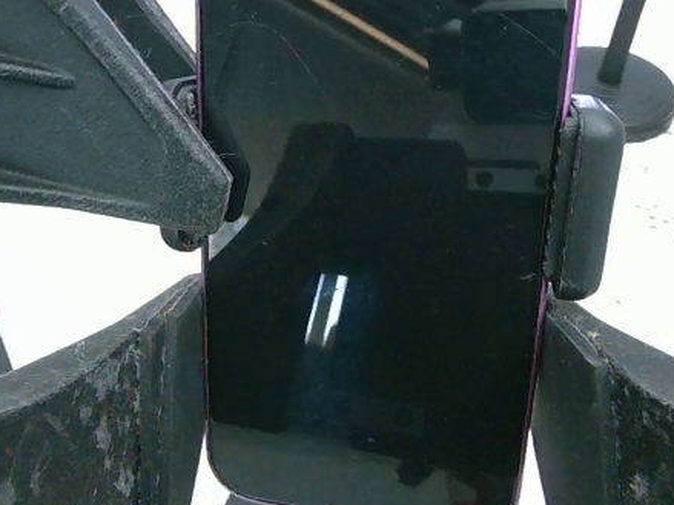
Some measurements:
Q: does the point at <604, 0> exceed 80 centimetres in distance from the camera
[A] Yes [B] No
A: B
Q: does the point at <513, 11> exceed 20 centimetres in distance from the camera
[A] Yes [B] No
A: B
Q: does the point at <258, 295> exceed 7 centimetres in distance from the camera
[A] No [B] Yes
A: B
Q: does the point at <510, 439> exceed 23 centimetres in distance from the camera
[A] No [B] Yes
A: A
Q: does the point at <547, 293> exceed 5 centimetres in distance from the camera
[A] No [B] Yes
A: B
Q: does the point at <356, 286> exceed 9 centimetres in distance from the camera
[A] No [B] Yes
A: B
